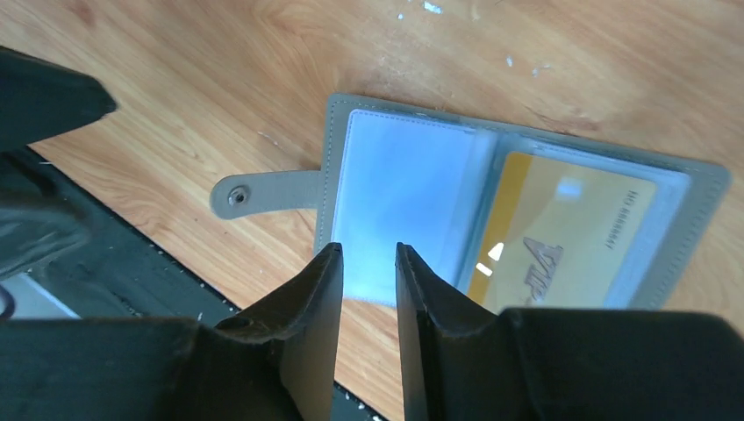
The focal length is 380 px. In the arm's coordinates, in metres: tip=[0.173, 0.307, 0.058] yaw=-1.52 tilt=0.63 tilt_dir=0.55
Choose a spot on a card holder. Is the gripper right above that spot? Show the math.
Card holder: at (406, 186)
Going straight down, the gripper lands at: (377, 226)
Gap right in the picture ≈ 0.013 m
Gap up in the picture ≈ 0.020 m
Picture right, in the arm's axes = (cos(yaw), sin(yaw)) = (cos(-1.52), sin(-1.52)) = (0.051, -0.999)
Picture up, in the arm's axes = (-sin(yaw), cos(yaw)) = (0.999, 0.051)
Move = gap right × picture right + gap up × picture up = 0.013 × (0.051, -0.999) + 0.020 × (0.999, 0.051) = (0.021, -0.012) m
New position = tip + move = (0.173, 0.307) + (0.021, -0.012) = (0.194, 0.295) m
Distance to move = √(0.021² + (-0.012)²) = 0.024 m
Lined up (within 0.02 m)? 0.024 ≥ 0.02, so no
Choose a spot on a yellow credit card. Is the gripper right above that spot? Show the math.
Yellow credit card: at (569, 208)
Going straight down, the gripper lands at: (377, 226)
Gap right in the picture ≈ 0.079 m
Gap up in the picture ≈ 0.016 m
Picture right, in the arm's axes = (cos(yaw), sin(yaw)) = (cos(-1.52), sin(-1.52)) = (0.051, -0.999)
Picture up, in the arm's axes = (-sin(yaw), cos(yaw)) = (0.999, 0.051)
Move = gap right × picture right + gap up × picture up = 0.079 × (0.051, -0.999) + 0.016 × (0.999, 0.051) = (0.020, -0.078) m
New position = tip + move = (0.173, 0.307) + (0.020, -0.078) = (0.193, 0.229) m
Distance to move = √(0.020² + (-0.078)²) = 0.081 m
Lined up (within 0.02 m)? 0.081 ≥ 0.02, so no
